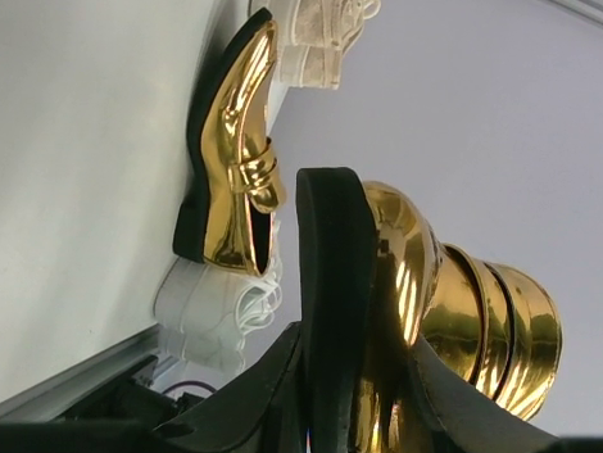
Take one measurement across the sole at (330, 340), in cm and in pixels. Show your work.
True span ≈ 1.4 cm
Opposite edges: (303, 342), (366, 339)
Span in the image = √((366 − 303)² + (342 − 339)²) = 63 px
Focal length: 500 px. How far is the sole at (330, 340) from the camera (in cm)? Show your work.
Depth = focal length × true span ÷ span in the image = 500 × 1.4 ÷ 63 = 11.1 cm
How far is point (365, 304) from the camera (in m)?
0.104
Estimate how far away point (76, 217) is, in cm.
34.2
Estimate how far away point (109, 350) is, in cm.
52.5
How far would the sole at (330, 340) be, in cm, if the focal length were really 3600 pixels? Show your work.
Depth = focal length × true span ÷ span in the image = 3600 × 1.4 ÷ 63 = 80.0 cm
